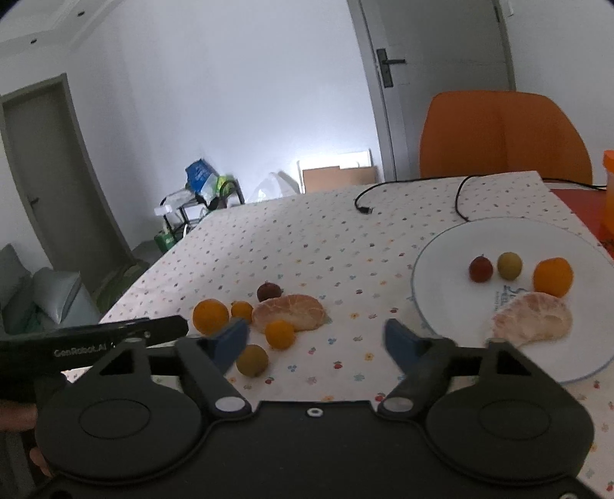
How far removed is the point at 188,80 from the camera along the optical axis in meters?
1.584

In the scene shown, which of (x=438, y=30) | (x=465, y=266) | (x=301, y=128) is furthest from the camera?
(x=301, y=128)

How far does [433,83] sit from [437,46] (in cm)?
23.5

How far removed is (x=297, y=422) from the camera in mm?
52

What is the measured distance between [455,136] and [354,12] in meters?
1.215

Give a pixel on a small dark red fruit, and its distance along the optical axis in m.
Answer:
[480,269], 0.240 m

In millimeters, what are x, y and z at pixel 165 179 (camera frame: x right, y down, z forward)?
(-1241, -612, 2082)

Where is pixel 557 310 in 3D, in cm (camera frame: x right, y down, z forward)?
(19.6, 4.6, 16.7)

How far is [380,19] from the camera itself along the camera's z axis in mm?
1155

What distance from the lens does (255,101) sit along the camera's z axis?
5.283ft

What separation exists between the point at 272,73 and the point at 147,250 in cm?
192.9

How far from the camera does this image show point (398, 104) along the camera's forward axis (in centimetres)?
142.2

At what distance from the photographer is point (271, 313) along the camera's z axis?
0.268 meters

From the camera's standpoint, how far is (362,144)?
1.626m

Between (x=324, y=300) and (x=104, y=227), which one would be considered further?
(x=104, y=227)

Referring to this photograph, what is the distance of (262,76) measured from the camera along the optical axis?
1.504 m

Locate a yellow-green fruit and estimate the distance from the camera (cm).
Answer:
[252, 360], 22.1 cm

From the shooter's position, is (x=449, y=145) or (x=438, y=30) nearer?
(x=449, y=145)

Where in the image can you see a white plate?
(587,346)

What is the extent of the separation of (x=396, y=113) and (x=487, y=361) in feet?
5.480
